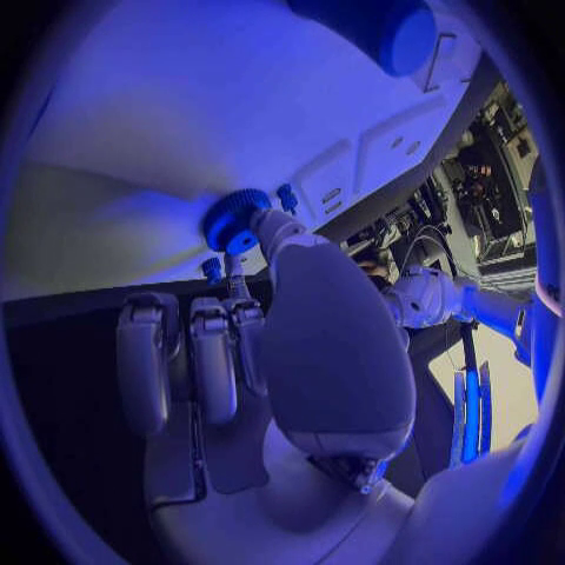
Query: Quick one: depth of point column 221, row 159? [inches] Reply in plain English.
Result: The camera sees point column 221, row 159 at a depth of 2.9 in.
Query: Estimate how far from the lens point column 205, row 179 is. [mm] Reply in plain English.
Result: From where the picture was taken, point column 205, row 179 is about 80 mm away.
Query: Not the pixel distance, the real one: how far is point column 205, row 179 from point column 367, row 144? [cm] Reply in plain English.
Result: The segment joining point column 205, row 179 and point column 367, row 144 has a length of 13.1 cm.
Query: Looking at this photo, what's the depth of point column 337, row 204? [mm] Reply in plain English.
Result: Point column 337, row 204 lies at roughly 197 mm from the camera.
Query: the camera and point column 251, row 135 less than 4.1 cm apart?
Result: No.
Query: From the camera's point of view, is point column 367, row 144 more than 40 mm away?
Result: Yes.
